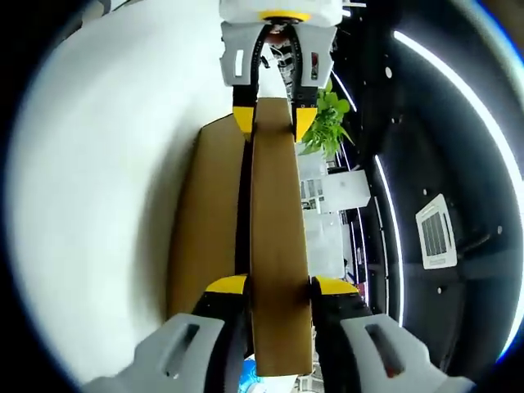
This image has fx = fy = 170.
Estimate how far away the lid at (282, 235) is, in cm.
12.3
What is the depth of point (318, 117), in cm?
61.6
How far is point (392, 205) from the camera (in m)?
3.38
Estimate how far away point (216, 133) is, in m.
0.22
